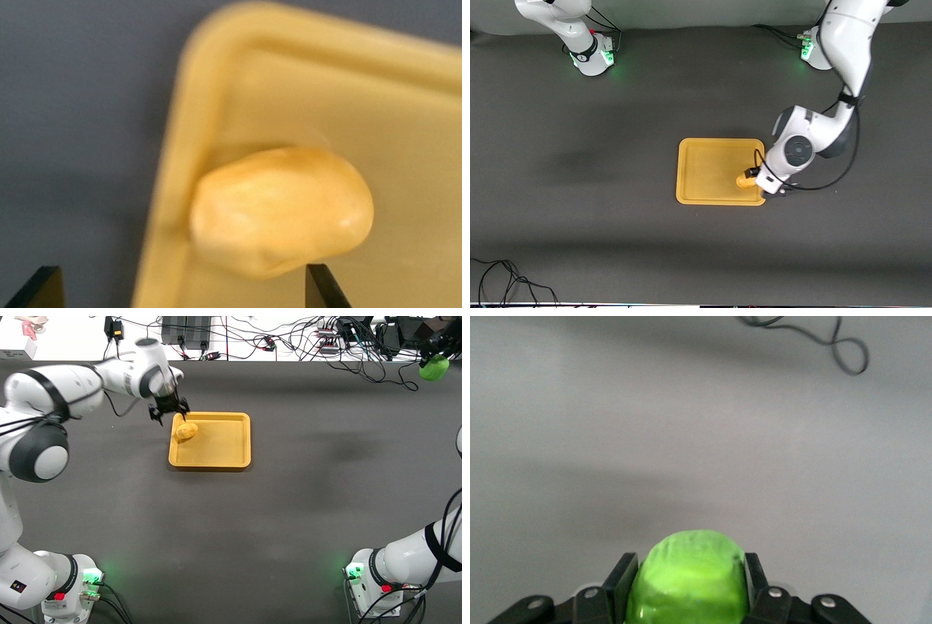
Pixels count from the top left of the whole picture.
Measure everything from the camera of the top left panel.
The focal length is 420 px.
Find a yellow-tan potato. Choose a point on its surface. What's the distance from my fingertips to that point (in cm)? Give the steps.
Where the fingertips would meet: pixel (185, 292), depth ≈ 16.4 cm
Yellow-tan potato: pixel (283, 211), depth ≈ 21.7 cm
Forward = object depth − fingertip depth = 21.7 − 16.4 = 5.3 cm
Right of the fingertips ≈ 4.7 cm
Down from the fingertips ≈ -2.2 cm
Distance = √(forward² + right² + down²) = √(5.3² + 4.7² + (-2.2)²) = 7.4 cm
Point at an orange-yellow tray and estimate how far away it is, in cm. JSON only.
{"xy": [446, 142], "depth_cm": 25.0}
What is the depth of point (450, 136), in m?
0.249
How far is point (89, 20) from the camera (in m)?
0.225
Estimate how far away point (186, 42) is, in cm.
23.0
